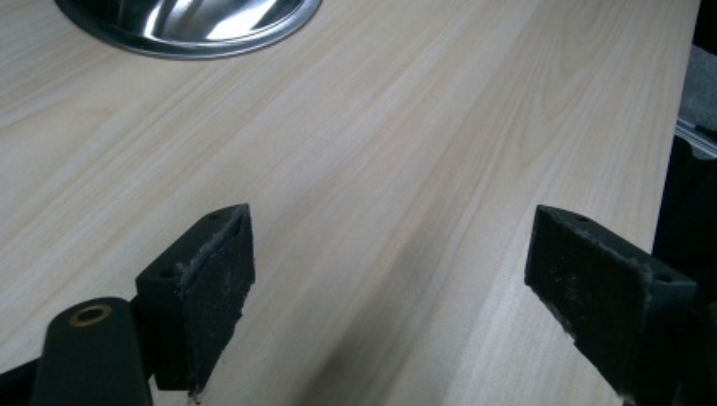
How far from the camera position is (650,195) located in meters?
0.19

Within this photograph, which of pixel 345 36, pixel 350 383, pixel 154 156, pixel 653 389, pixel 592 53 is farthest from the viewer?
pixel 592 53

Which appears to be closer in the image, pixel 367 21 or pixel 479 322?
pixel 479 322

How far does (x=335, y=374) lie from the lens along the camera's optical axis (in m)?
0.13

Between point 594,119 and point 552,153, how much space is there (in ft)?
0.14

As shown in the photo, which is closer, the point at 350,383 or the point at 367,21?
the point at 350,383

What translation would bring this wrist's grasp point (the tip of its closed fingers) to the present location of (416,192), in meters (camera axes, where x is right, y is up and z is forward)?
(0.017, 0.013, 0.052)

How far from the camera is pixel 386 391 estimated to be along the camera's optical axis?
127 millimetres

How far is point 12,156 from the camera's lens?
5.71 inches

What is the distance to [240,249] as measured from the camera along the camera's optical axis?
8.6 centimetres

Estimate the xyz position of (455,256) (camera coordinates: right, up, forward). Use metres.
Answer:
(0.041, -0.022, 0.154)

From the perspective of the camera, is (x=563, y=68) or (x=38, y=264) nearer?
(x=38, y=264)

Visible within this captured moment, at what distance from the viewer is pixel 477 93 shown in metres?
0.20

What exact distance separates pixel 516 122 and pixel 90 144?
0.664ft

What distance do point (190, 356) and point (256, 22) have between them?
182mm

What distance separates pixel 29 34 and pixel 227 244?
0.18m

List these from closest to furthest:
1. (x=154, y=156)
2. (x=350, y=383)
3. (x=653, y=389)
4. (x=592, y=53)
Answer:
(x=653, y=389), (x=350, y=383), (x=154, y=156), (x=592, y=53)

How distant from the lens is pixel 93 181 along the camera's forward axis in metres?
0.14

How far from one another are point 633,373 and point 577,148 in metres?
0.16

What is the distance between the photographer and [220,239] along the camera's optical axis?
77 mm

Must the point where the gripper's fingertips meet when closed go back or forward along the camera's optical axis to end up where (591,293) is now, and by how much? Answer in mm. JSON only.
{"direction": "back", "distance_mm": 38}

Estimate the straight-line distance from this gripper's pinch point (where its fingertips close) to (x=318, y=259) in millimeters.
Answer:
43

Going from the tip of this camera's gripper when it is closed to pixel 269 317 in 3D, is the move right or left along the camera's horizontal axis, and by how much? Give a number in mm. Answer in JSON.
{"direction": "left", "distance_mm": 42}

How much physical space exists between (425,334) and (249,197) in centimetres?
8.9

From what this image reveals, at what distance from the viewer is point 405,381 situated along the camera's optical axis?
12.9 centimetres

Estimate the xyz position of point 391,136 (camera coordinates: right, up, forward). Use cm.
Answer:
(1.6, 3.3, 17.9)

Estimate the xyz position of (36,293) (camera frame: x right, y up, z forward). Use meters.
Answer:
(-0.110, -0.031, 0.124)
